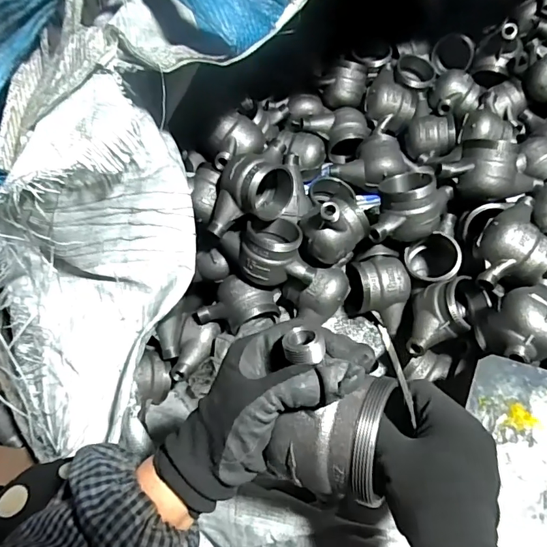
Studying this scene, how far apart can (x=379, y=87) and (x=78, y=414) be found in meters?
0.71

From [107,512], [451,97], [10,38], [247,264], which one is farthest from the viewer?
[451,97]

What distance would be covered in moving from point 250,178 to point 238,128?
0.390 feet

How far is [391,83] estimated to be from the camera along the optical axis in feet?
2.61

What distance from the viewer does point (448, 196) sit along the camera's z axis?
0.66 m

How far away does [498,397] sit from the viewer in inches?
17.85

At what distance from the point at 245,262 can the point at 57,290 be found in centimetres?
23.7

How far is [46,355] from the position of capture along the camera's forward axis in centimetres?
46.8

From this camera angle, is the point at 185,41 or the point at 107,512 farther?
the point at 185,41

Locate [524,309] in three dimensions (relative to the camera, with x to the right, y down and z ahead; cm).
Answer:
(29.1, 4.2, 50.9)

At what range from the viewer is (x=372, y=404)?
10.17 inches

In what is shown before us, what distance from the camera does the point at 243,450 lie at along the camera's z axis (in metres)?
0.26

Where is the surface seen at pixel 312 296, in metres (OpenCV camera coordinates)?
(0.057, 0.033, 0.634)

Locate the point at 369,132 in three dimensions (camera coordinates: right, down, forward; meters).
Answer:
(0.173, -0.255, 0.796)

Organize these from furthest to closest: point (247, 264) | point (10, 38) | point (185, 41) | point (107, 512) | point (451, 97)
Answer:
point (451, 97), point (247, 264), point (185, 41), point (10, 38), point (107, 512)

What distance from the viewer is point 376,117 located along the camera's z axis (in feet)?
2.65

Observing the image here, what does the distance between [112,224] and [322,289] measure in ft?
1.00

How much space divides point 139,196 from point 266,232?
206 mm

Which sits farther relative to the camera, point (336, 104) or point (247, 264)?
point (336, 104)

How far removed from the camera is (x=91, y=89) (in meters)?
0.39

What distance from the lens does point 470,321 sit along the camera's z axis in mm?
569

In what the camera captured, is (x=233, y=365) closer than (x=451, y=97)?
Yes

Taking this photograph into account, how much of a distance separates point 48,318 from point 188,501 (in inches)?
11.58
